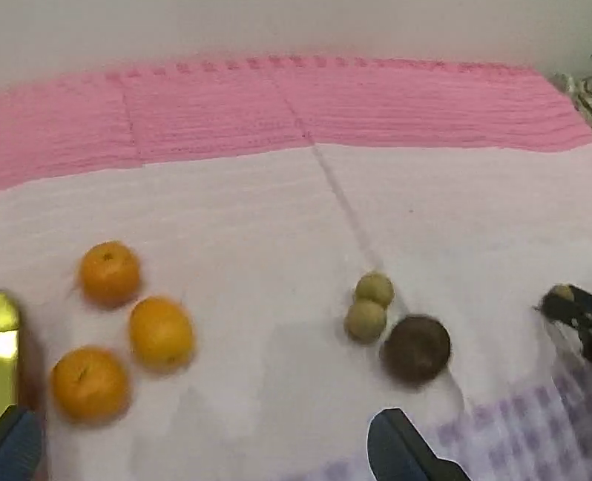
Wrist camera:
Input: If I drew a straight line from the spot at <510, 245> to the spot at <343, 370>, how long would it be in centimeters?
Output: 20.8
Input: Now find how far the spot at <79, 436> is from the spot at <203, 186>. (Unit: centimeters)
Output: 20.0
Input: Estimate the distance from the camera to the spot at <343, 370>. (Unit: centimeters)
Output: 26.6
